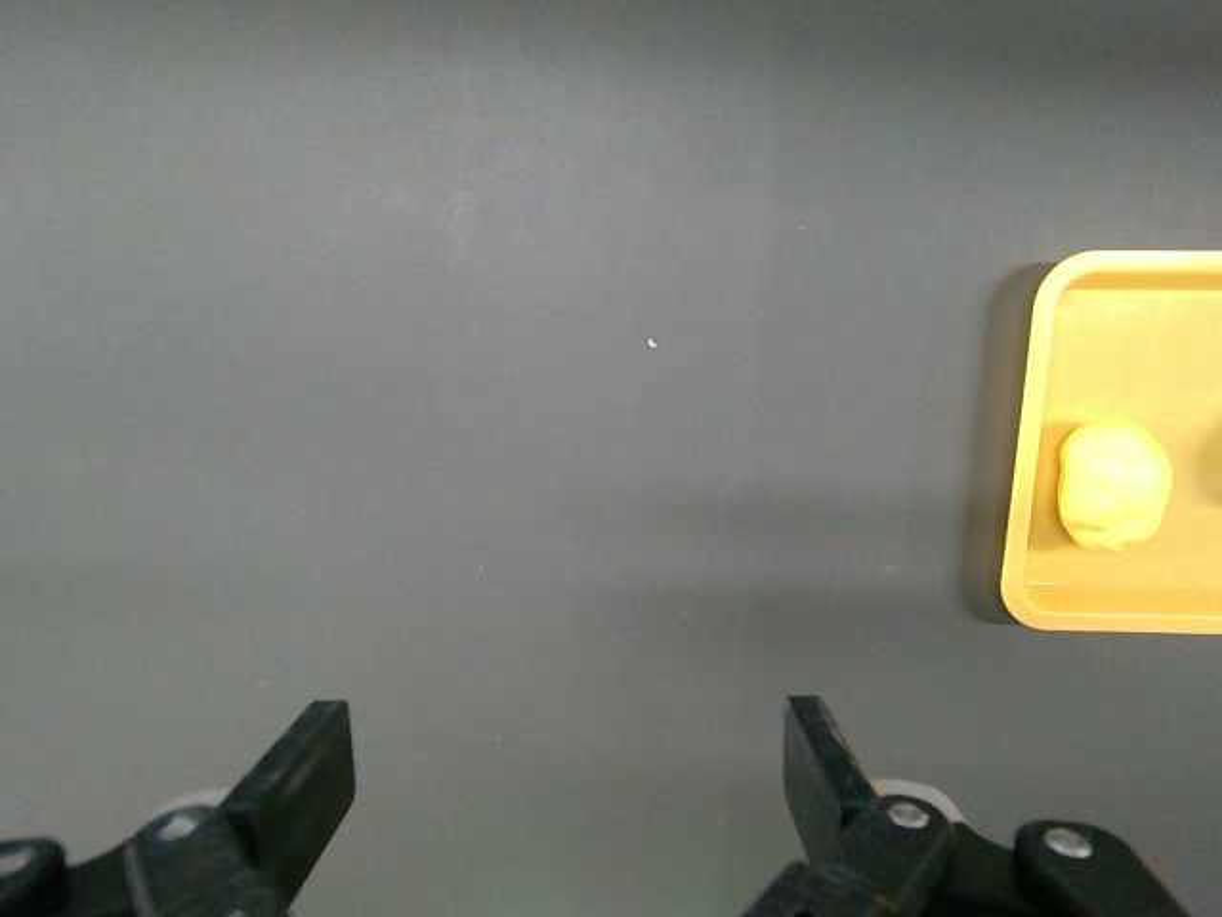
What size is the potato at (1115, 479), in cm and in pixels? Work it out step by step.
True size ≈ 8.7 cm
Opposite edges: (1115, 421), (1115, 551)
Size in pixels = 551 - 421 = 130 px
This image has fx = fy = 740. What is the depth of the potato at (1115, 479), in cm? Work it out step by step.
Depth = focal length * true size / size in pixels = 740 * 8.7 / 130 = 49.5 cm
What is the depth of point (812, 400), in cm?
52.9
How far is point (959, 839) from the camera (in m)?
0.103
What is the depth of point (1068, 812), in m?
0.581
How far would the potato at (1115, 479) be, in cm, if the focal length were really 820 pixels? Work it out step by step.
Depth = focal length * true size / size in pixels = 820 * 8.7 / 130 = 54.9 cm
